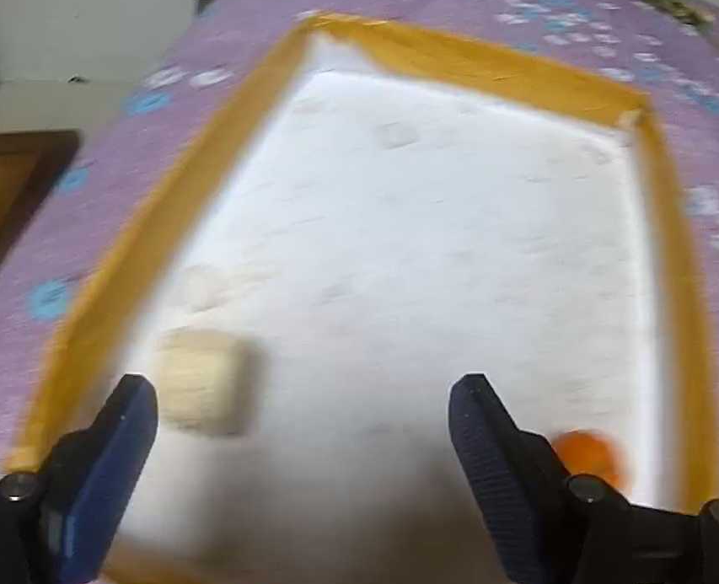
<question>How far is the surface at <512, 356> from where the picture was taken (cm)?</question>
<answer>Maybe 20.5 cm.</answer>
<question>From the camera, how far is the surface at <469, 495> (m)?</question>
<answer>Depth: 0.170 m.</answer>
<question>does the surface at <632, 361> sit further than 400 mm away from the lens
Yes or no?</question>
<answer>No.</answer>
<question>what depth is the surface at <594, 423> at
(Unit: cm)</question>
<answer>18.9 cm or so.</answer>
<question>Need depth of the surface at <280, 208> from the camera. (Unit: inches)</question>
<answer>That's 9.5 in.</answer>
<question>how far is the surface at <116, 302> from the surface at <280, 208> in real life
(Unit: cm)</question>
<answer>approx 9.6 cm</answer>
